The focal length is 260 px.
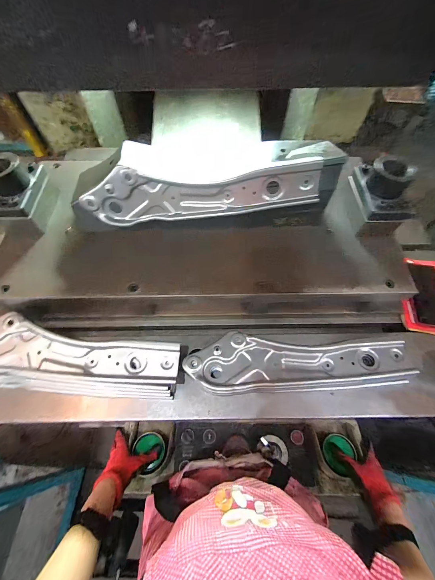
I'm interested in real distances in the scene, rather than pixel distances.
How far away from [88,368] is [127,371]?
0.237 ft

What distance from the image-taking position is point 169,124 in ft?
3.52

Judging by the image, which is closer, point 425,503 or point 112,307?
point 112,307

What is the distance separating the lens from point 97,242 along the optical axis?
1.911 feet

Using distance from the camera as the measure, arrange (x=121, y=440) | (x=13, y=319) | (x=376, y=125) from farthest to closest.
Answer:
(x=376, y=125) → (x=121, y=440) → (x=13, y=319)

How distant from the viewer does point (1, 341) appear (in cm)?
49.7

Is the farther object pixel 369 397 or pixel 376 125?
pixel 376 125

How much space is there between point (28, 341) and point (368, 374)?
670 millimetres

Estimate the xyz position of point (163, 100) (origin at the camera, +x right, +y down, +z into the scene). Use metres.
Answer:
(-0.235, -0.829, 1.090)

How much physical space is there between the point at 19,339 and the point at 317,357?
0.59m

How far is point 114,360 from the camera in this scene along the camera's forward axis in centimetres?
49.7

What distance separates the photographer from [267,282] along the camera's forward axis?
673mm

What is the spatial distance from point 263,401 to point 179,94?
4.095ft

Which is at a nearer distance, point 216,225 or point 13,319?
point 13,319

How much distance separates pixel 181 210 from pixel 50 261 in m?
0.30

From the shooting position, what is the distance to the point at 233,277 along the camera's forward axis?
702 mm

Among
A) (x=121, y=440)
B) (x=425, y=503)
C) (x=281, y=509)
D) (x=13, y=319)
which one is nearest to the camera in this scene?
(x=281, y=509)

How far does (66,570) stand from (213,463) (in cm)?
24.7

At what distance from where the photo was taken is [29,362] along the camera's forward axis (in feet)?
1.60

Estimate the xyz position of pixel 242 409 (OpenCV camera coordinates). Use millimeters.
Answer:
(49, 236, 520)

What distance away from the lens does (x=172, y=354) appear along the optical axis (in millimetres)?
501

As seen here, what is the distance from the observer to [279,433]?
2.014ft

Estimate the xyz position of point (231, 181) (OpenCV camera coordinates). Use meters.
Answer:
(0.025, -0.197, 0.458)
